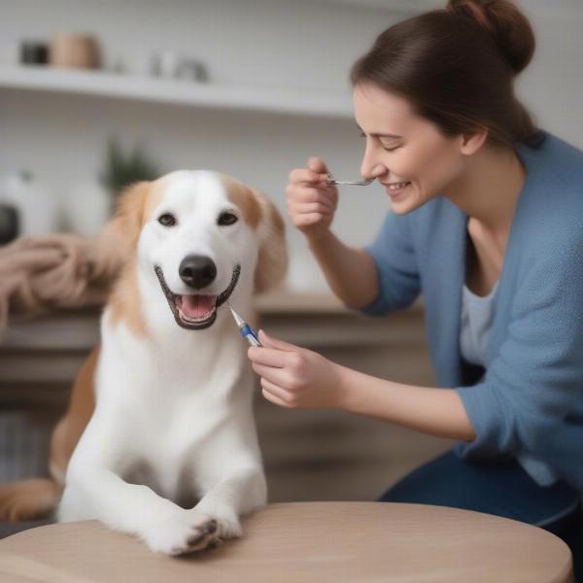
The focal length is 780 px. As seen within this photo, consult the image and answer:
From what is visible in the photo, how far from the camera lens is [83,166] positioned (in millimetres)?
2324

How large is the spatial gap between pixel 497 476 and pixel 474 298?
0.98 ft

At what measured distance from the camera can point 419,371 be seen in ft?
5.90

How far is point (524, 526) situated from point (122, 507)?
1.52 feet

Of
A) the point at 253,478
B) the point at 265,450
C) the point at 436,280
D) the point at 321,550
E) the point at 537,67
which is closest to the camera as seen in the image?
the point at 321,550

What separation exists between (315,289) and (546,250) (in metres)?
1.14

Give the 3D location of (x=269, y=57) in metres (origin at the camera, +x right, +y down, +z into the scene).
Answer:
(-0.07, -0.74, 2.46)

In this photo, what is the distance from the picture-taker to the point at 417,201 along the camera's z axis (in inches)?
41.2

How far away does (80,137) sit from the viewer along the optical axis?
2.32m

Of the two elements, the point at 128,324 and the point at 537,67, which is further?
the point at 537,67

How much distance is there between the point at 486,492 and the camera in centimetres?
123

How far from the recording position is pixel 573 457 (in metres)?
1.14

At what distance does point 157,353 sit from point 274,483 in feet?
2.20

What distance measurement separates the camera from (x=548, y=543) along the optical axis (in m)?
0.84

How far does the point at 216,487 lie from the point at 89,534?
153mm

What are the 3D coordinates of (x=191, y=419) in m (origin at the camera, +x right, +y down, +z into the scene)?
(-0.12, 0.16, 0.95)

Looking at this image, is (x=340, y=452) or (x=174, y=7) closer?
(x=340, y=452)

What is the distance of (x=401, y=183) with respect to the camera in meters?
1.03

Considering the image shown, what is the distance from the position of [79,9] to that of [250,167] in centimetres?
68

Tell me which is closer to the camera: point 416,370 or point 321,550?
point 321,550

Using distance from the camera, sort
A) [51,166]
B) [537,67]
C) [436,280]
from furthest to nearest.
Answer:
[537,67]
[51,166]
[436,280]

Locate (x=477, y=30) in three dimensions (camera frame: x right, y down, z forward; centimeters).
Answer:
(25, -35, 103)

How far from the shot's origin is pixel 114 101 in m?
2.32
